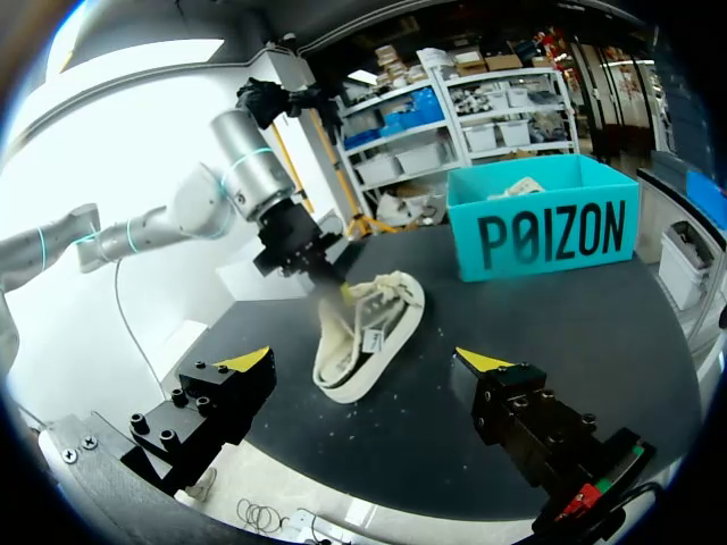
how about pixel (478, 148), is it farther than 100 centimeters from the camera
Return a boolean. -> true
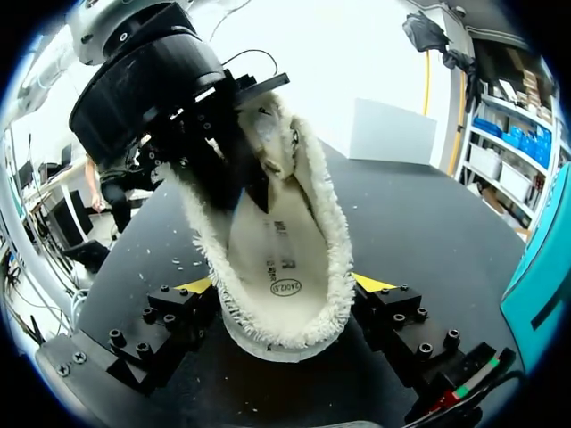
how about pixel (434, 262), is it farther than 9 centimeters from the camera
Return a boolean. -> true
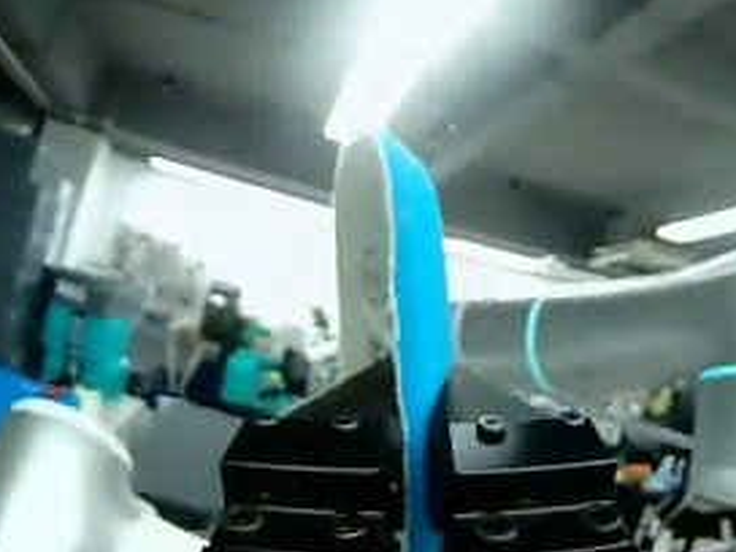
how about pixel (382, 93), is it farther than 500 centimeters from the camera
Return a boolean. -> false
